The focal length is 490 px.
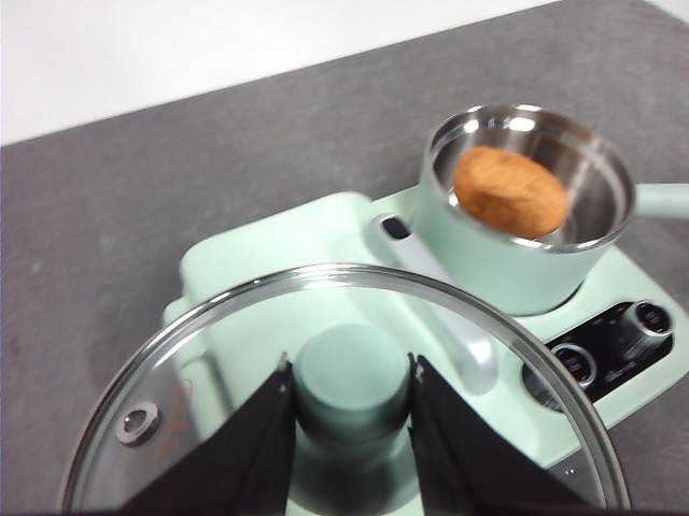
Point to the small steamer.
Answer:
(526,230)

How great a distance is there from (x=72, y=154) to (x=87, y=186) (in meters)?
0.06

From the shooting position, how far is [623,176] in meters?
0.38

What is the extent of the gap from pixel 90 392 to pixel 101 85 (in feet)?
1.21

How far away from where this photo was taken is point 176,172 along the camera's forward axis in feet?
1.81

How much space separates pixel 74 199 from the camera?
20.45 inches

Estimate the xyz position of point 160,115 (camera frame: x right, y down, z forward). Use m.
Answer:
(-0.239, -0.179, 0.613)

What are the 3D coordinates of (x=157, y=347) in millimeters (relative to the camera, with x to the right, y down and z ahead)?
(-63, 29, 160)

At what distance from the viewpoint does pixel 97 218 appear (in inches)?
19.83

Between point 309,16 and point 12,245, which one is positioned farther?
point 309,16

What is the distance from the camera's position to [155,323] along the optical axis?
0.43 metres

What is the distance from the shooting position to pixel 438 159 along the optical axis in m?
0.39

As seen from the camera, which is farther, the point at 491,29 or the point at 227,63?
the point at 491,29

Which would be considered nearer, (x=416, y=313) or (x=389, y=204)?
(x=416, y=313)

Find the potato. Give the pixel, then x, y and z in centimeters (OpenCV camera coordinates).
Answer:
(508, 192), at (11.7, -5.0, 36.9)

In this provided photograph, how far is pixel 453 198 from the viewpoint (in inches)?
15.77

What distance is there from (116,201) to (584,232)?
455mm

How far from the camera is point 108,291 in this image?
1.476ft

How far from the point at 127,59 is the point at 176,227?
0.724 ft
